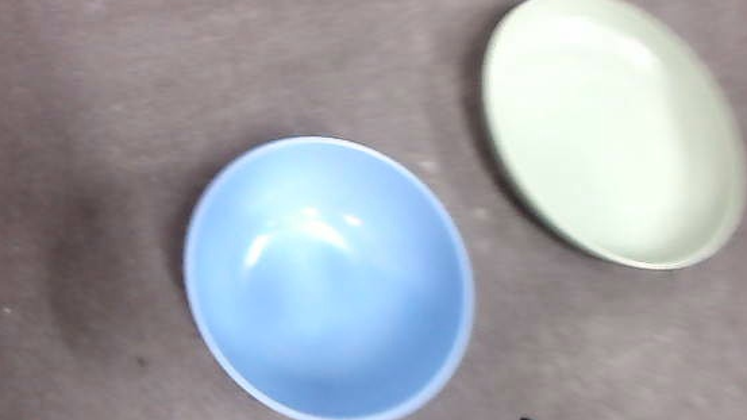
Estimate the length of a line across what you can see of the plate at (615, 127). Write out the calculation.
True size: about 20.6 cm
Opposite edges: (501, 20), (724, 243)
Apparent size = sqrt((724 - 501)^2 + (243 - 20)^2) = 315 px
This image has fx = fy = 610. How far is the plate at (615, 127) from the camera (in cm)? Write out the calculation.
Depth = focal length * true size / apparent size = 610 * 20.6 / 315 = 39.9 cm
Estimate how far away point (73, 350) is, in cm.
28.8
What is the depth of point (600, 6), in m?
0.431
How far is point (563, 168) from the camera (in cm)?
40.5
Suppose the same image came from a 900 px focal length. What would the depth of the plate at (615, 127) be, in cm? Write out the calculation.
Depth = focal length * true size / apparent size = 900 * 20.6 / 315 = 58.9 cm
